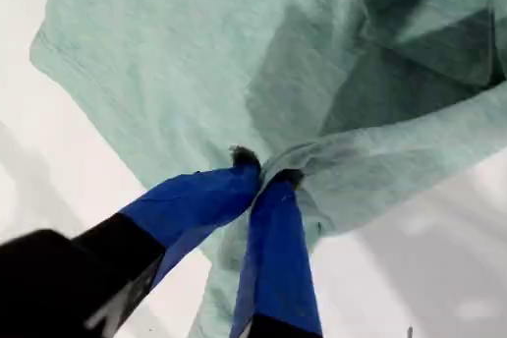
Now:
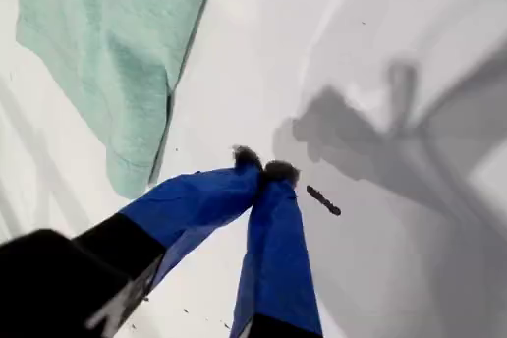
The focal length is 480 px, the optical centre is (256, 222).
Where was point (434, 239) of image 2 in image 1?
out of view
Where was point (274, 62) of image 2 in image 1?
out of view
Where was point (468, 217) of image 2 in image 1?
out of view
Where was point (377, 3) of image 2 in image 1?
out of view
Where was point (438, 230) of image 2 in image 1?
out of view
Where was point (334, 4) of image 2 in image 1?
out of view
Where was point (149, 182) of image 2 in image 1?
hidden
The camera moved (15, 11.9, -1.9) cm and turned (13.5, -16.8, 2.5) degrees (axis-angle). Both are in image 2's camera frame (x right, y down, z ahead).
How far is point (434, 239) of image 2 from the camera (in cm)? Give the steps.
In image 1: out of view, so can't triangulate
Depth ≈ 14.2 cm
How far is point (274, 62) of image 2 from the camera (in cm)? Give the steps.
In image 1: out of view, so can't triangulate
Depth ≈ 16.4 cm
